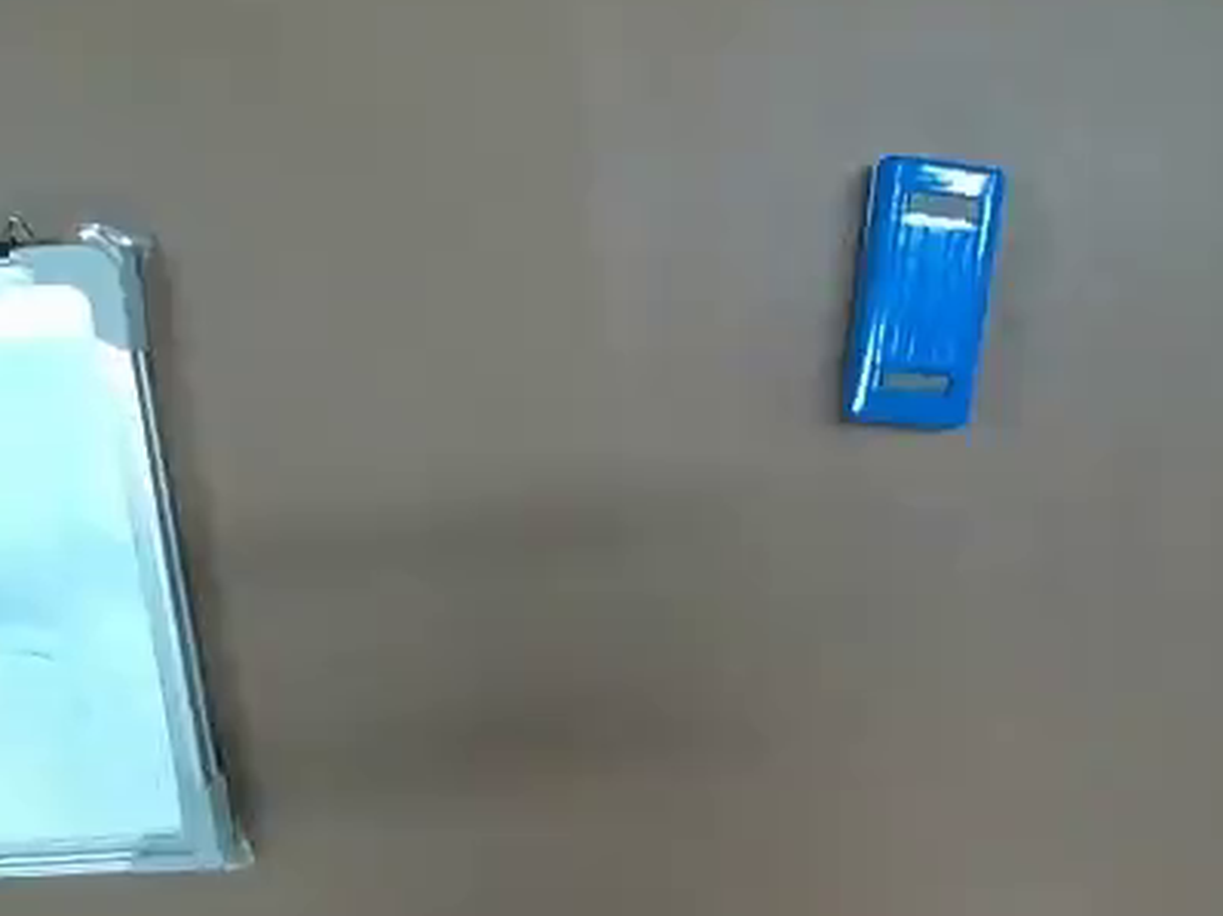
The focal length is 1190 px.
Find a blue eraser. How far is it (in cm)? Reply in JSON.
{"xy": [936, 209], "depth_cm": 48.7}
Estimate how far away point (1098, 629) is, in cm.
55.7
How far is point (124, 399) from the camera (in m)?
0.527
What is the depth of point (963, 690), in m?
0.565
